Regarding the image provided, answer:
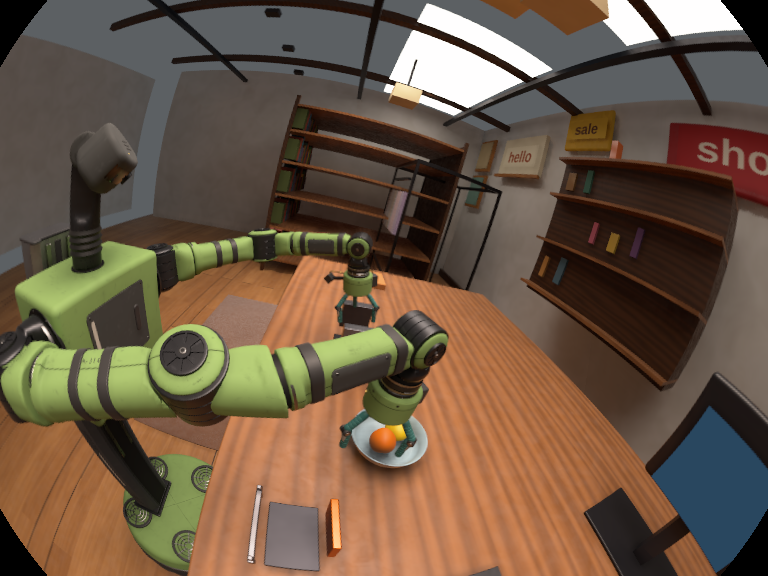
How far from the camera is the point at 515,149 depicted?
348.9 centimetres

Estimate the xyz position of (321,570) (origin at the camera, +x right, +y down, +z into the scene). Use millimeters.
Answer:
(-102, 459, 249)

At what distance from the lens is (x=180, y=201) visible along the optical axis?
14.445 ft

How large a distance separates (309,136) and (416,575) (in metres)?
3.853

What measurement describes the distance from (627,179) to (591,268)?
2.628 feet

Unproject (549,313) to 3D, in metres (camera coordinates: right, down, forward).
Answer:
(1.910, 0.294, 2.665)

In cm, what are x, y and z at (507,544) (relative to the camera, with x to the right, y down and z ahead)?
(25.8, 53.5, 32.8)

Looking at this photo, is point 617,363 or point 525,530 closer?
point 525,530

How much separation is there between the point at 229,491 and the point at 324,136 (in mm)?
3430

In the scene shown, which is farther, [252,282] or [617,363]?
[252,282]

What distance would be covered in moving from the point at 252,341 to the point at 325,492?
188.3cm

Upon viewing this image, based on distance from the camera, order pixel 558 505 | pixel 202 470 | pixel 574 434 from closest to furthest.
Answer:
1. pixel 558 505
2. pixel 574 434
3. pixel 202 470

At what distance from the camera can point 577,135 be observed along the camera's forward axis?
7.297 feet

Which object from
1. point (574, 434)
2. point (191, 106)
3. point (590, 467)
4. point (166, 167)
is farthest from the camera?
point (166, 167)

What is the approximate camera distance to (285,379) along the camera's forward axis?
0.753 ft

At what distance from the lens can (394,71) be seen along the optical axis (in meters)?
3.021

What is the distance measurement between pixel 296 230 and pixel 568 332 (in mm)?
3456

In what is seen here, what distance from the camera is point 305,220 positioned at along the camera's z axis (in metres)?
4.108

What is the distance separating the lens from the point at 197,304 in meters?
2.200

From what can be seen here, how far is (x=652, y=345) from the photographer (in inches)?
41.25

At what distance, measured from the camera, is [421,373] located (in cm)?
34.6

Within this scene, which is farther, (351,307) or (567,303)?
(567,303)

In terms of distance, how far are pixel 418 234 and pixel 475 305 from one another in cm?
295.7
